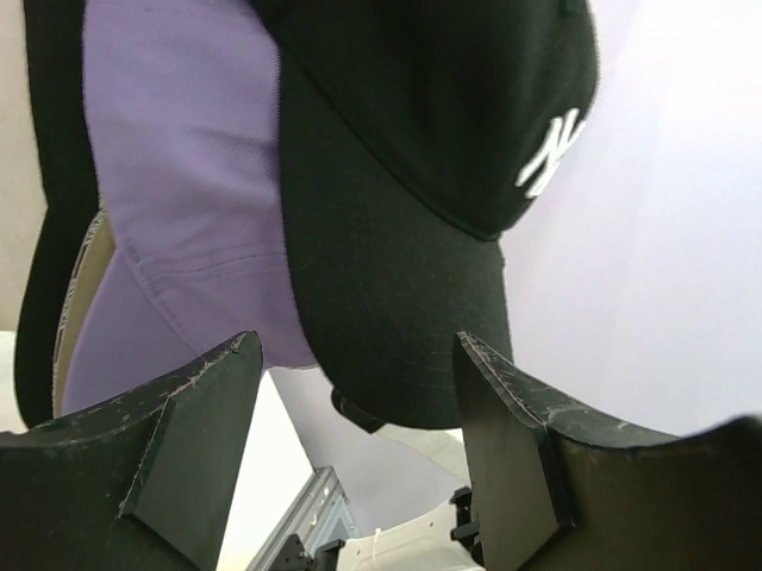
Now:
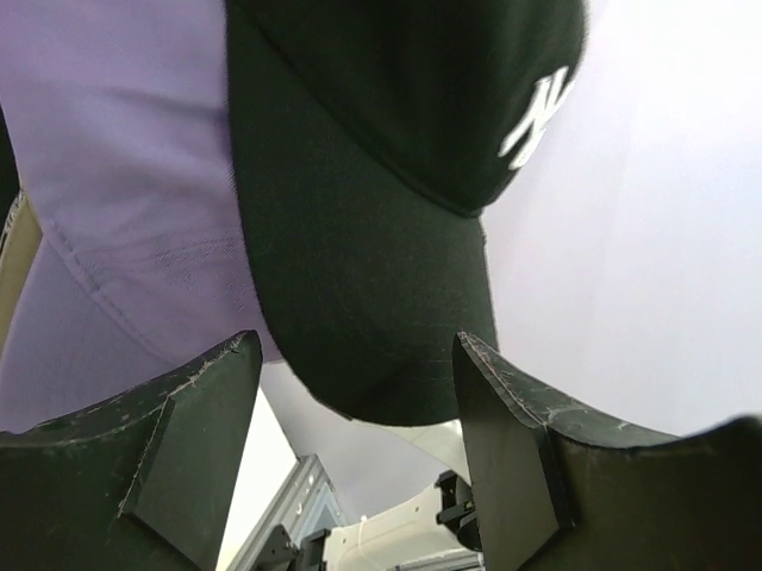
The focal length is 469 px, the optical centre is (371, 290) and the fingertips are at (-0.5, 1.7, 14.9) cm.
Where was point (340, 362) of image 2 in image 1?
[367, 368]
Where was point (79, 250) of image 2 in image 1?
[145, 261]
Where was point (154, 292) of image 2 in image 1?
[205, 299]
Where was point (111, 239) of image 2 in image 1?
[173, 252]
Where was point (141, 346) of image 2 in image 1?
[188, 348]
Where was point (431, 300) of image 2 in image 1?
[450, 314]
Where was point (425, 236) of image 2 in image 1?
[446, 256]
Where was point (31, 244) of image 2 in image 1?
[105, 256]
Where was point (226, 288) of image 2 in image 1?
[268, 297]
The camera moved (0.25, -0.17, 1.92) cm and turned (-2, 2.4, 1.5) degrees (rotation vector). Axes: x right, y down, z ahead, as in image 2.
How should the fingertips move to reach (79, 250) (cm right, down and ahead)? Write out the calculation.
Same point in image 1: (145, 261)
Lens distortion: small
Corrected for the turn = (145, 261) rotated by (2, -2.4, -1.5) degrees = (119, 250)
Parallax in x = 119 - 79 = 40 px
Pixels from centre = 119 - 371 = -252 px
Depth = (focal length · move right - pixels from centre · move ahead) / parallax = (469 · 0.25 - (-252) · 1.92) / 40 = (117.25 - (-483.84)) / 40 = 601.09 / 40 = 15.0 cm
Right of the camera ≈ -9.5 cm
Down from the camera ≈ -1.3 cm
Offset = (right, down, depth) - fingertips = (-9.5, -1.3, 15.0) - (-0.5, 1.7, 14.9) = (-9.0, -3.0, 0.1) cm
Is that point where the fingertips would close? no
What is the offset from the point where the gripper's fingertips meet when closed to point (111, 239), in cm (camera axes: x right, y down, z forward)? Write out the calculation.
Same point in image 1: (173, 252)
Lens distortion: small
Corrected for the turn = (173, 252) rotated by (2, -2.4, -1.5) degrees = (148, 240)
Parallax in x = 148 - 111 = 37 px
Pixels from centre = 148 - 371 = -223 px
Depth = (focal length · move right - pixels from centre · move ahead) / parallax = (469 · 0.25 - (-223) · 1.92) / 37 = (117.25 - (-428.16)) / 37 = 545.41 / 37 = 14.7 cm
Right of the camera ≈ -8.3 cm
Down from the camera ≈ -1.6 cm
Offset = (right, down, depth) - fingertips = (-8.3, -1.6, 14.7) - (-0.5, 1.7, 14.9) = (-7.8, -3.3, -0.2) cm
Is that point where the fingertips would close? no
